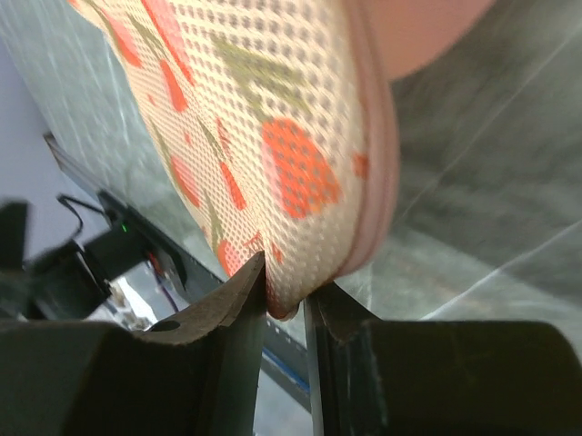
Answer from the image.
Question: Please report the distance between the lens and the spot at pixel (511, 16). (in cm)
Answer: 9.3

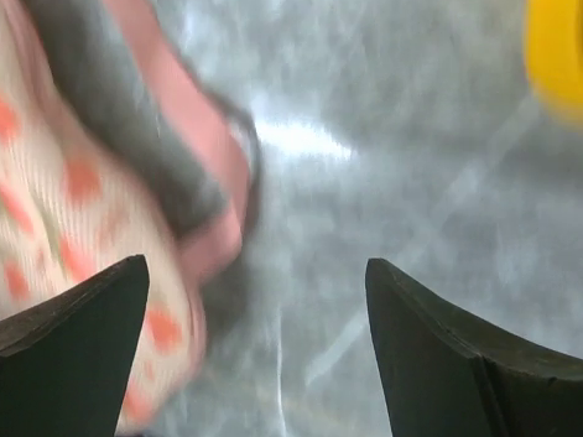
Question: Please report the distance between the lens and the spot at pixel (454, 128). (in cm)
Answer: 20.3

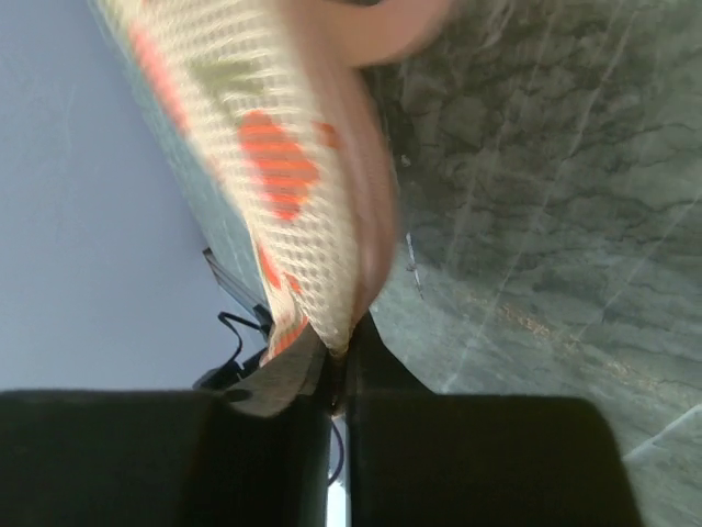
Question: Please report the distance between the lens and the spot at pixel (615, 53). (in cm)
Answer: 10.6

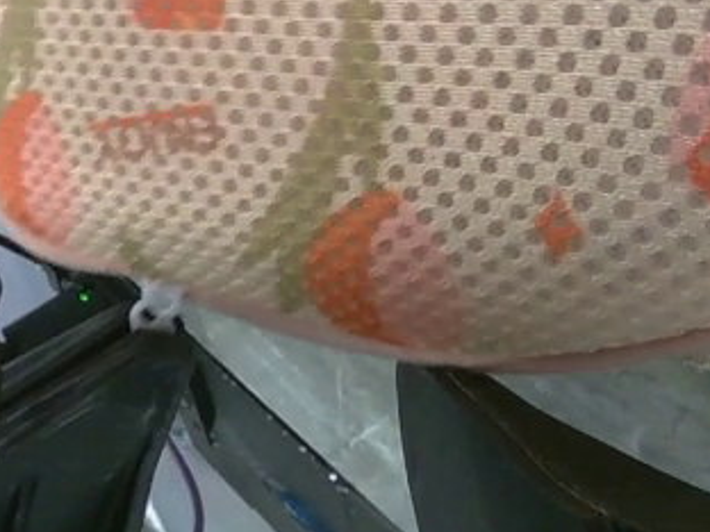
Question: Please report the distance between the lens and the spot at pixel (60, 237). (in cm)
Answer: 14.2

